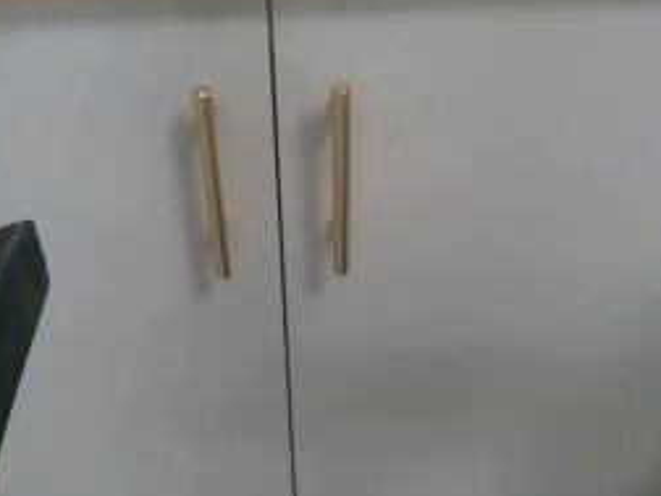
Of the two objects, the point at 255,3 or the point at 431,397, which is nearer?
the point at 255,3

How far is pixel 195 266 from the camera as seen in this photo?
59.3cm

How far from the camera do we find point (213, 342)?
0.651 metres

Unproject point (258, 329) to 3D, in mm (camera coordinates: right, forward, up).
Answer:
(-56, 644, -62)

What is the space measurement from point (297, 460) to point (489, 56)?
428 mm

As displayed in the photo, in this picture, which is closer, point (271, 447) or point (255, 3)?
point (255, 3)

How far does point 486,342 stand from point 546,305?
5.7 cm

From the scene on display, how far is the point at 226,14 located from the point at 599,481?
1.997 ft

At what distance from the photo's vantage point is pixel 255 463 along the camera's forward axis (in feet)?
2.524

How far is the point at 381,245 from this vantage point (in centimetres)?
59.6

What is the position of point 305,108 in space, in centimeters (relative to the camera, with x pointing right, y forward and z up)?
(-1.6, 50.9, 8.2)

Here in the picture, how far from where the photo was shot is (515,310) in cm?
65.5

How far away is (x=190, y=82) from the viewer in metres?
0.487

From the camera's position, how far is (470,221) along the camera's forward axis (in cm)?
58.7

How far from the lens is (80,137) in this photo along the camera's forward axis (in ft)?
1.662

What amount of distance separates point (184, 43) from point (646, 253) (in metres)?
0.363

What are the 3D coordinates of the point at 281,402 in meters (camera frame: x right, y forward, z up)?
(-0.042, 0.711, -0.130)

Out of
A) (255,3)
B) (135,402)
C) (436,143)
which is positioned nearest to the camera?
(255,3)

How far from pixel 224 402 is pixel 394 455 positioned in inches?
6.88

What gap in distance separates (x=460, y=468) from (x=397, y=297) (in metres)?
0.251

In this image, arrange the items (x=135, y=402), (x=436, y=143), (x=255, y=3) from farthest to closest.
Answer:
(x=135, y=402), (x=436, y=143), (x=255, y=3)

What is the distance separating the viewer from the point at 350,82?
19.62 inches

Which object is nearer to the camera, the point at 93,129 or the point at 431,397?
the point at 93,129
